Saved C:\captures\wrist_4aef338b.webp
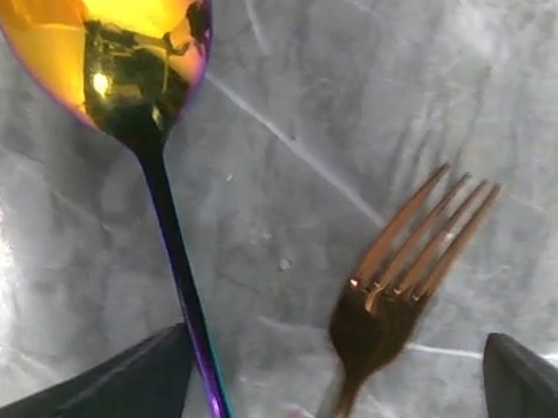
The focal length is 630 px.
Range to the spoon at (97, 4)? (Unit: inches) 4.6 inches
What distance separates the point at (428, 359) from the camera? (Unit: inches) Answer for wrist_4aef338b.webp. 6.7 inches
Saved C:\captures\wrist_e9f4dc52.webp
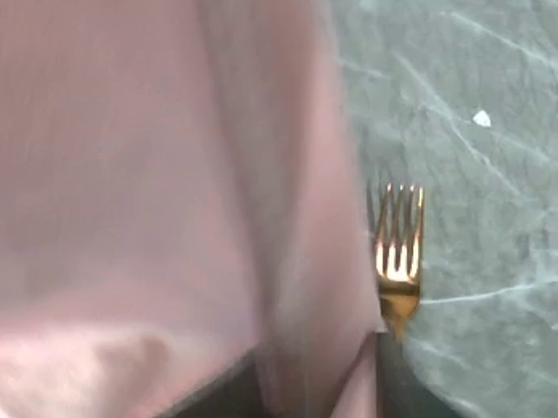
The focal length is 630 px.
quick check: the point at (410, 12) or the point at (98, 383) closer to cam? the point at (98, 383)
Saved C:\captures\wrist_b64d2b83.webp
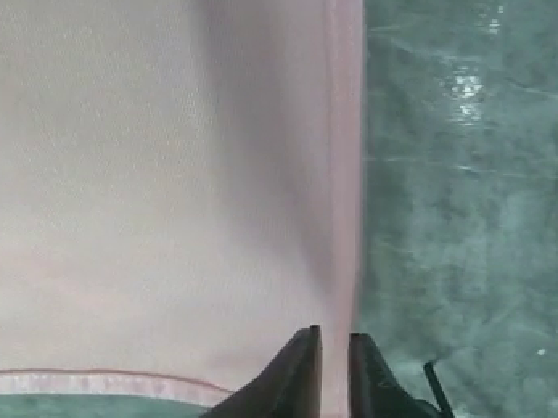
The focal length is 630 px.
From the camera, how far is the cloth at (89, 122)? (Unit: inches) 6.2 inches
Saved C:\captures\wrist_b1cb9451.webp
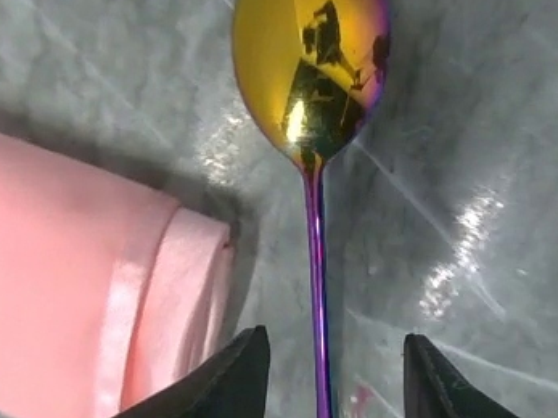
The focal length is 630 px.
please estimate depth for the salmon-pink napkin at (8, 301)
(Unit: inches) 7.2 inches
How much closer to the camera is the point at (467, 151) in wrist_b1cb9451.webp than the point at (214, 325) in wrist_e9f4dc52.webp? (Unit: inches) 2.8 inches
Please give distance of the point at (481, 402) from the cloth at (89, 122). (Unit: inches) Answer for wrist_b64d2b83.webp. 6.6 inches
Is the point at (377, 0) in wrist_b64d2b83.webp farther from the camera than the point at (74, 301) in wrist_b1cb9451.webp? nope
